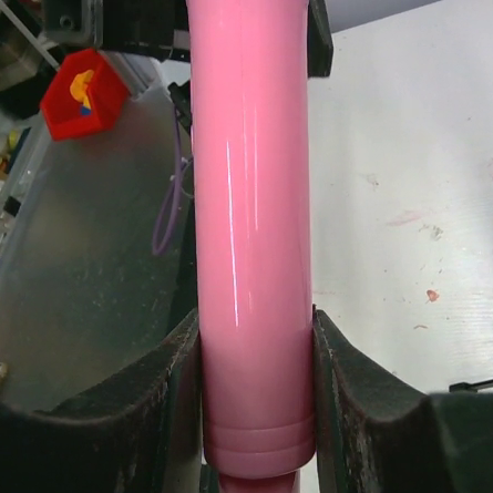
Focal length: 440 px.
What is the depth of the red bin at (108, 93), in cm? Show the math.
Actual size ≈ 16.5 cm
Edge pixels: (62, 139), (106, 62)
Apparent size = √((106 - 62)² + (139 - 62)²) = 89 px
Distance from the camera = focal length · actual size / apparent size = 440 · 16.5 / 89 = 81.6 cm
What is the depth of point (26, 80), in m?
2.401
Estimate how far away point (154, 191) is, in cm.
67.0
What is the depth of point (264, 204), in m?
0.110
